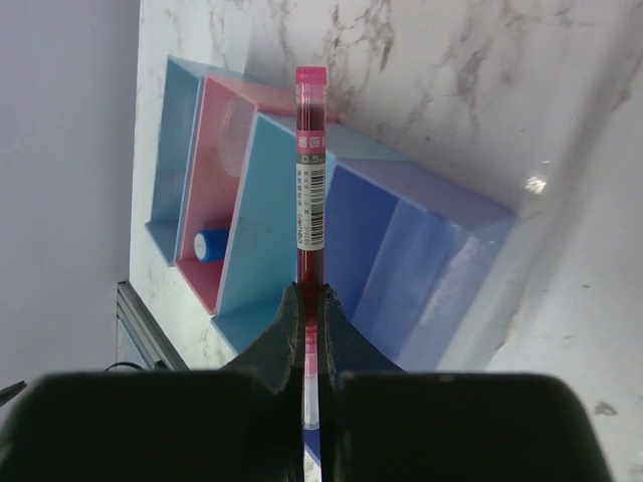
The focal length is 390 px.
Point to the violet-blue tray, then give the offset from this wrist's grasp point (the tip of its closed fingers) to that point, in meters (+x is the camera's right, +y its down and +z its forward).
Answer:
(392, 251), offset (0.051, -0.014, 0.115)

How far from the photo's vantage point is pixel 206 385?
0.110 ft

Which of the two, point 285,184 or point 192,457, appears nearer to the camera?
point 192,457

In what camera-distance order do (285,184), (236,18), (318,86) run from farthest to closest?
(236,18), (285,184), (318,86)

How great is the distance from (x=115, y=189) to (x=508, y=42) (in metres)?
0.653

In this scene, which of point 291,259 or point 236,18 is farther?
point 236,18

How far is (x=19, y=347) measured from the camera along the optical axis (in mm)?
688

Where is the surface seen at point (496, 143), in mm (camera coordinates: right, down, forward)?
(95, -53, 208)

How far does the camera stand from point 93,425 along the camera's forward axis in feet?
0.104

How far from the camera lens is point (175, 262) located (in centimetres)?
35.0

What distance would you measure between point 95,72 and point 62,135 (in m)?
0.106

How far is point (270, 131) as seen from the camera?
249mm

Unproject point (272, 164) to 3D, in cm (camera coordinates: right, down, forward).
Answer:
(-3.1, -5.2, 26.4)

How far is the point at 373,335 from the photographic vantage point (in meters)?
0.284

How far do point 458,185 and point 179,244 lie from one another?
0.783 ft

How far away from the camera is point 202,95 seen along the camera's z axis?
11.26 inches

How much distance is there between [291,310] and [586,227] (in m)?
0.152

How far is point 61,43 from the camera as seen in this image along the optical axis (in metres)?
0.540
